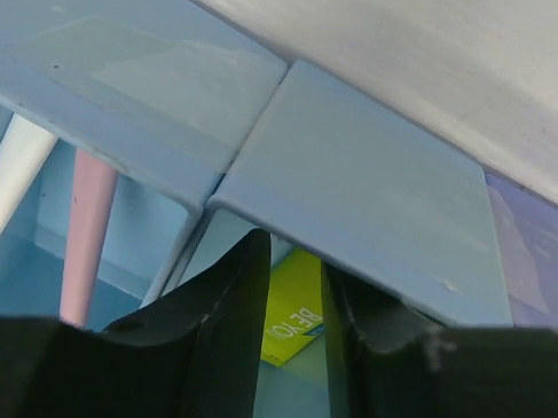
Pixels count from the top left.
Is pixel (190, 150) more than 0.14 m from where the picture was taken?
no

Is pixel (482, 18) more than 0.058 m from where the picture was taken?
yes

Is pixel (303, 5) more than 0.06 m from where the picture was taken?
yes

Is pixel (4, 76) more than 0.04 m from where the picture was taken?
yes

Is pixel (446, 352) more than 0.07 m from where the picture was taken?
no

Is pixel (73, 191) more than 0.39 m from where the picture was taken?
no

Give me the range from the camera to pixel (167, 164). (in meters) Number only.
0.088

